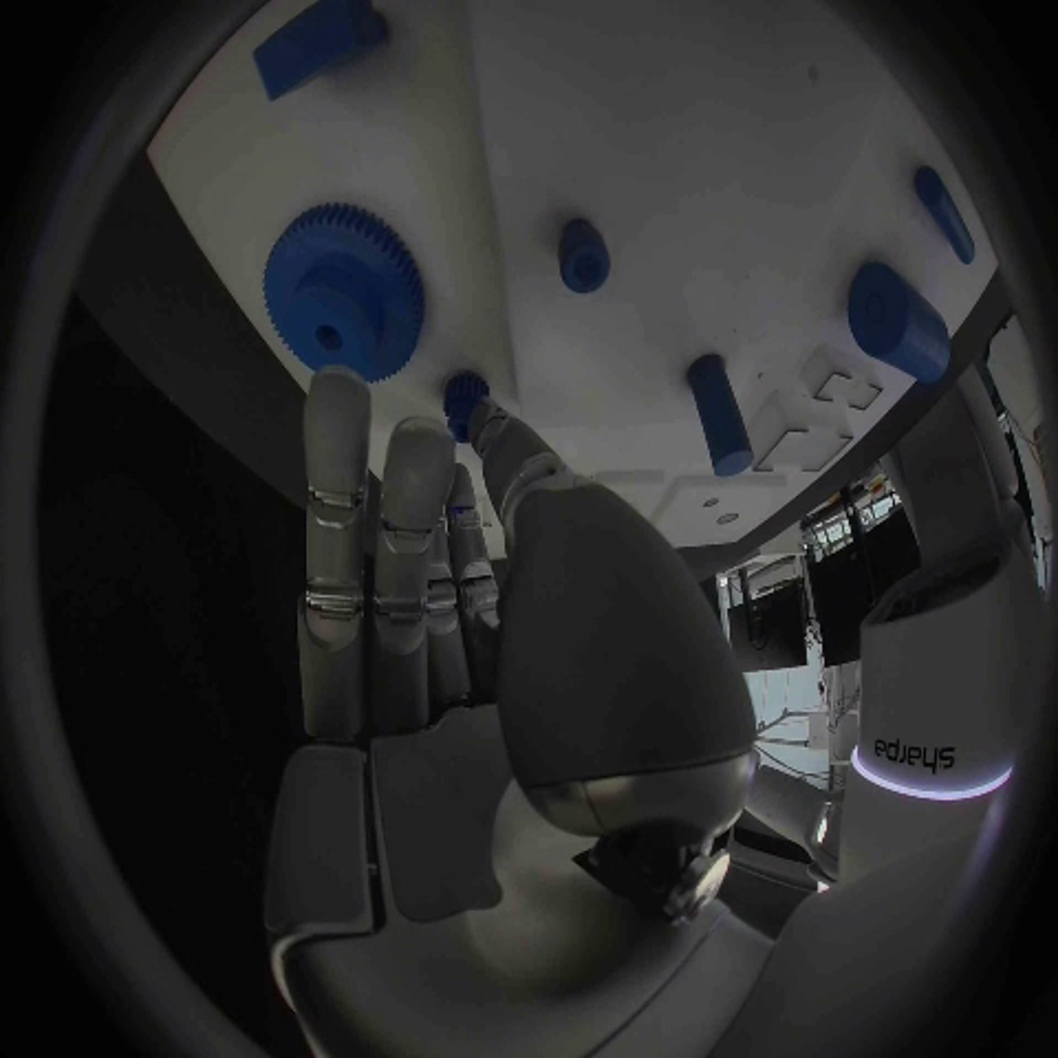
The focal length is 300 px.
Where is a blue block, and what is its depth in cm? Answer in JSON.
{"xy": [717, 408], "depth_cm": 9.3}
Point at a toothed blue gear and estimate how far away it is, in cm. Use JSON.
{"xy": [342, 285], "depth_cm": 7.0}
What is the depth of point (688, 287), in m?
0.077
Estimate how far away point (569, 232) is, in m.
0.065
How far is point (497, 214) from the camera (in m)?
0.062
